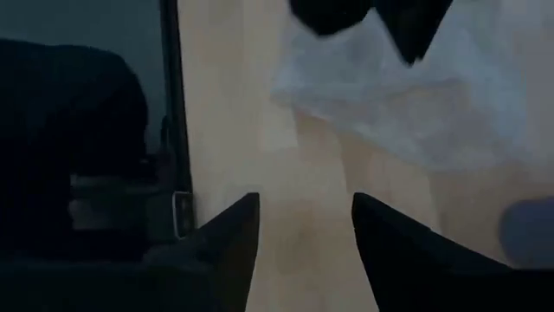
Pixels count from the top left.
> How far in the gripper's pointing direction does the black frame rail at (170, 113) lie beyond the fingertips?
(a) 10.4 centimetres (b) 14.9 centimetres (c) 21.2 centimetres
c
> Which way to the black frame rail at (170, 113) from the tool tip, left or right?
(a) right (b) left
b
